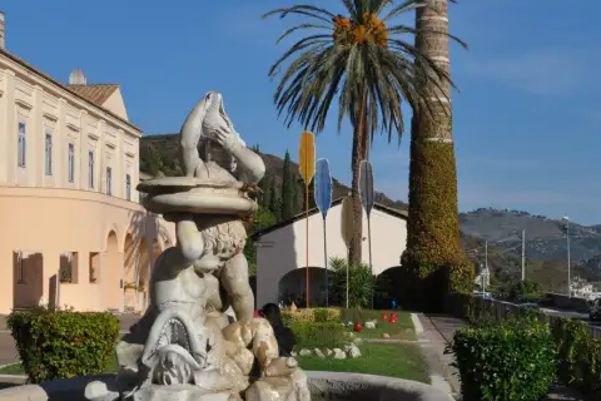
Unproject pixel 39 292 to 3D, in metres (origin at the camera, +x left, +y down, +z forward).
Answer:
(9.87, 3.49, 34.39)

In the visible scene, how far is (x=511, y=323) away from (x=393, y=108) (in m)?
23.4

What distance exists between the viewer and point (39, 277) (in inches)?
1368

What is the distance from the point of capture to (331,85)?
34.7 m

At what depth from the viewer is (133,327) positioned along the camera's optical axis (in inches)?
272

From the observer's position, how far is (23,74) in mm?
36615

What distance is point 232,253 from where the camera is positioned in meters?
6.56

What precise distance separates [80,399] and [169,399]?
2542 mm

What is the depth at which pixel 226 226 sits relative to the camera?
256 inches

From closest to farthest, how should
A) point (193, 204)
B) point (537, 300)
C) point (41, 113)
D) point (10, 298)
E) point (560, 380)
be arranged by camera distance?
point (193, 204)
point (560, 380)
point (10, 298)
point (41, 113)
point (537, 300)

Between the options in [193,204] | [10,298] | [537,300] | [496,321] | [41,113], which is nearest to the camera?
[193,204]

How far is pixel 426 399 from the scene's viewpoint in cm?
685

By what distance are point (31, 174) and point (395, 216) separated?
16.5 meters

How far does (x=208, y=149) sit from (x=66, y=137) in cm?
3729

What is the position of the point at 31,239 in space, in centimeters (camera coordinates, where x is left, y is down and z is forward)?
(928, 137, 3154)

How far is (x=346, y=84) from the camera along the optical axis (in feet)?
112

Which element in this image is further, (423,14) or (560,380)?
(423,14)

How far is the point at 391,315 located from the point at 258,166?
25429mm

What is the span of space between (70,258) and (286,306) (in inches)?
346

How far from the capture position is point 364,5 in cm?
3551

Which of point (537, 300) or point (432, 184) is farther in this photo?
point (537, 300)

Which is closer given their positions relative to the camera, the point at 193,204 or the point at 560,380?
the point at 193,204

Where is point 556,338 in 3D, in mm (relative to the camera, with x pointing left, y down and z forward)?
(-4745, 2562, 16687)
